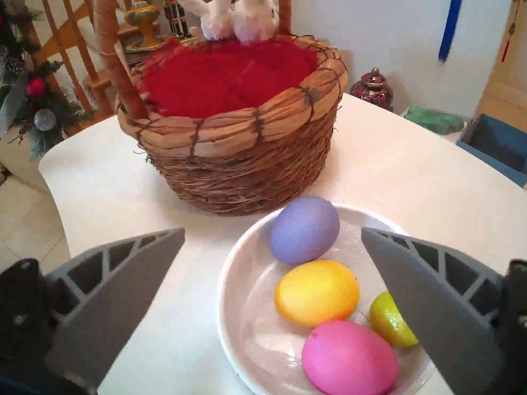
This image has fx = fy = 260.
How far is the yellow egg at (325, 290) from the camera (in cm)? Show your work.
True span ~ 5.2 cm
Edge pixels: (275, 304), (357, 282)
Apparent span = sqrt((357 - 275)**2 + (304 - 282)**2) = 85 px
Distance = focal length * true span / apparent span = 260 * 5.2 / 85 = 15.9 cm
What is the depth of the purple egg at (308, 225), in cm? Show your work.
True span ~ 5.2 cm
Edge pixels: (279, 261), (329, 201)
Apparent span = sqrt((329 - 279)**2 + (261 - 201)**2) = 78 px
Distance = focal length * true span / apparent span = 260 * 5.2 / 78 = 17.3 cm
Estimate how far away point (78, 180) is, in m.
0.32
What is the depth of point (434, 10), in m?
1.08
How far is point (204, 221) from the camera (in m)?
0.26
